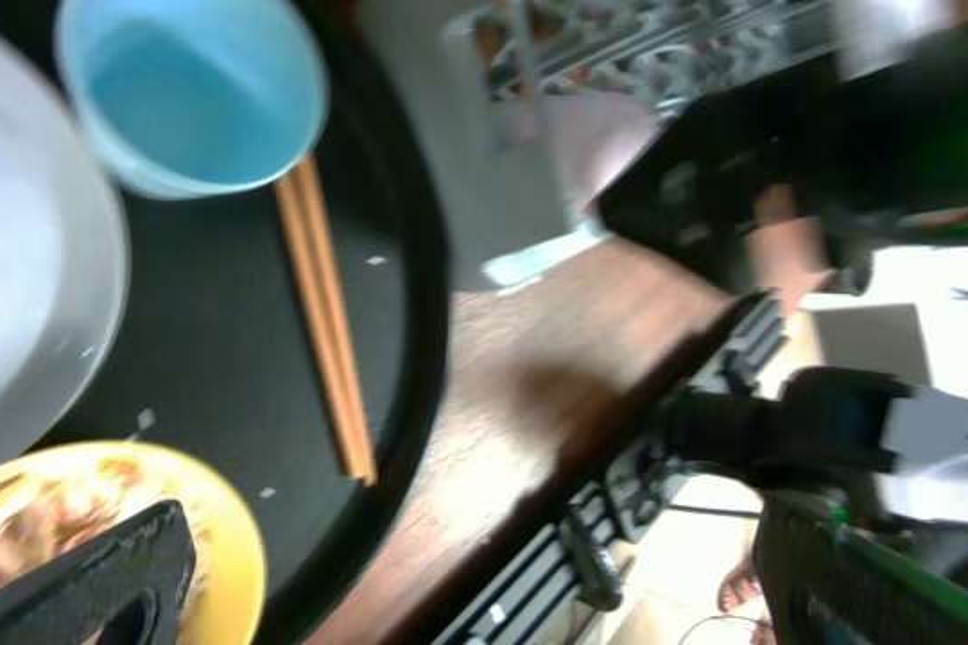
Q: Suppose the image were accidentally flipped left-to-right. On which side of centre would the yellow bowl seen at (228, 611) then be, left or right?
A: right
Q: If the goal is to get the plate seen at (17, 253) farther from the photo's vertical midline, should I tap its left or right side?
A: right
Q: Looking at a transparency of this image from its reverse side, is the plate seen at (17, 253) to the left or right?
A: right
